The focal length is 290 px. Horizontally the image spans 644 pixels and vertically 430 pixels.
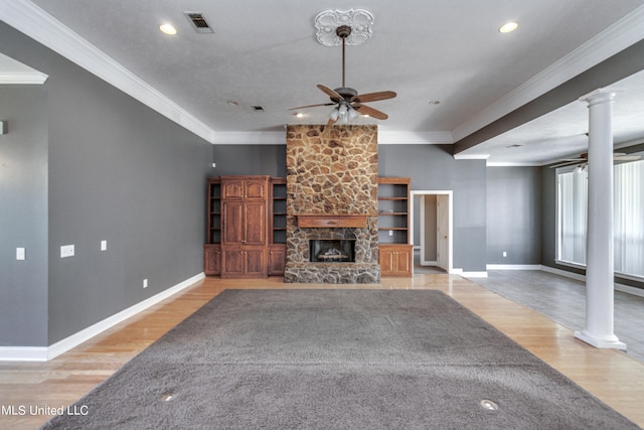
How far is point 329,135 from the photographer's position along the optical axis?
6.75m

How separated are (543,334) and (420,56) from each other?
3839 millimetres

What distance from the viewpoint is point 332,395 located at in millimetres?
2395

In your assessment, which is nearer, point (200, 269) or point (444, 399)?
point (444, 399)

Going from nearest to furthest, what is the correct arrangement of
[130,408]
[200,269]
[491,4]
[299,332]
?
1. [130,408]
2. [491,4]
3. [299,332]
4. [200,269]

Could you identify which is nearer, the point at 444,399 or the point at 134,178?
the point at 444,399

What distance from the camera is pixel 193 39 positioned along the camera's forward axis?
3.35 metres

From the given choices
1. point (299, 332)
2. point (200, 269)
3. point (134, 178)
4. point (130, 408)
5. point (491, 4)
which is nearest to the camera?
point (130, 408)

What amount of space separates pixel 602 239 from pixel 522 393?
216 cm

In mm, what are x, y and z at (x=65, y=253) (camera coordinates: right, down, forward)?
(-2835, 423, 3234)

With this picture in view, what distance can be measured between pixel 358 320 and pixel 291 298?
1.51 meters

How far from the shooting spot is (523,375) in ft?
8.87

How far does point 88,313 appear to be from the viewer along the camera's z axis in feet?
11.6

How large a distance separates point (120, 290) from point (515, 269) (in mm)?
9340

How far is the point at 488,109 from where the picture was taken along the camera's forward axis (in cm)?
558

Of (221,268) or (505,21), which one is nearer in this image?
(505,21)

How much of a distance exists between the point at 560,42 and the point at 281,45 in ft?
10.5

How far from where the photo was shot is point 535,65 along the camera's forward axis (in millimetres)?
3896

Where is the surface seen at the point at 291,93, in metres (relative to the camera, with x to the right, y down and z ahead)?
(-0.51, -2.02, 4.85)

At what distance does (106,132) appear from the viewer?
12.6 ft

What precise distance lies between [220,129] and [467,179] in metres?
6.23

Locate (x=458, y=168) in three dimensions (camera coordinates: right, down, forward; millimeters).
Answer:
(3428, -1164, 7348)

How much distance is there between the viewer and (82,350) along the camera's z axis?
10.6ft
